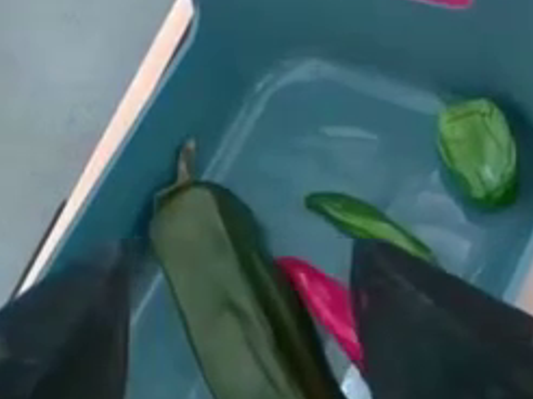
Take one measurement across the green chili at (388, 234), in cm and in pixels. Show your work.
Actual span ~ 5.0 cm
Edge pixels: (310, 195), (434, 257)
Span in pixels = sqrt((434 - 310)**2 + (257 - 195)**2) = 139 px
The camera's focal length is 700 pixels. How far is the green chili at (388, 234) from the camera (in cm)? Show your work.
Depth = focal length * actual span / span in pixels = 700 * 5.0 / 139 = 25.2 cm
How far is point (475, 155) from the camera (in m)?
0.240
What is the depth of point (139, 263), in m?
0.277
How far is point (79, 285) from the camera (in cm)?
8.7
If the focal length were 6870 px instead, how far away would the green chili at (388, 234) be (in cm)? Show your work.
Depth = focal length * actual span / span in pixels = 6870 * 5.0 / 139 = 247.1 cm
